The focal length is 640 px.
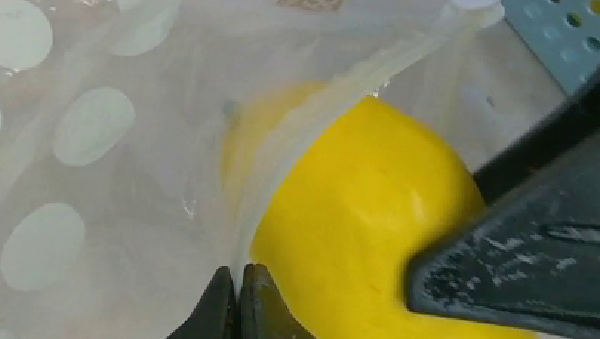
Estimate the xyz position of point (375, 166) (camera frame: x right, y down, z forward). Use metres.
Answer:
(0.019, -0.001, 0.169)

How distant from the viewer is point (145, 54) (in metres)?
0.299

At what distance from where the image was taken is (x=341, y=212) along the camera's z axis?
0.166m

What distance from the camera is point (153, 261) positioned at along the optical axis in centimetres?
27.9

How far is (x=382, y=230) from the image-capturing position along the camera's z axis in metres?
0.164

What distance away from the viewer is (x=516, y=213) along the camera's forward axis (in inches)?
5.94

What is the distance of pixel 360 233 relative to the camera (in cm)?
16.4

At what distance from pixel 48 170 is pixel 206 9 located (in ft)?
0.352

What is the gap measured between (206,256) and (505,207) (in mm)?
163

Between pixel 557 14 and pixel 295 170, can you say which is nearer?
pixel 295 170

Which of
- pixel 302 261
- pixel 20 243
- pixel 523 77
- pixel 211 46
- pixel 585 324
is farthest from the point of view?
pixel 523 77

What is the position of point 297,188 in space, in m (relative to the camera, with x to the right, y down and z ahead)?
(-0.001, 0.005, 0.172)

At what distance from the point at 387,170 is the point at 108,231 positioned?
0.156 m

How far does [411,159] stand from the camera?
173 mm

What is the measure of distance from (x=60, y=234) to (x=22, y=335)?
46 mm

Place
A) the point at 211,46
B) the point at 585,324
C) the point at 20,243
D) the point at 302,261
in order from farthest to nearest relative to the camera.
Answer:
the point at 211,46
the point at 20,243
the point at 302,261
the point at 585,324

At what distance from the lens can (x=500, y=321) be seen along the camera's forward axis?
0.507 feet

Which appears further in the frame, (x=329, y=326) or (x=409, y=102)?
(x=409, y=102)

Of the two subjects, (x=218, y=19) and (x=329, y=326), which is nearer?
(x=329, y=326)

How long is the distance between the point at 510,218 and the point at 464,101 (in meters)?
0.199

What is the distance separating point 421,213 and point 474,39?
0.210 meters

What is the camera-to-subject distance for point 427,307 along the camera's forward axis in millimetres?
158

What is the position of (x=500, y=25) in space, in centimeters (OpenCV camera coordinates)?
(10.6, -7.6, 35.6)
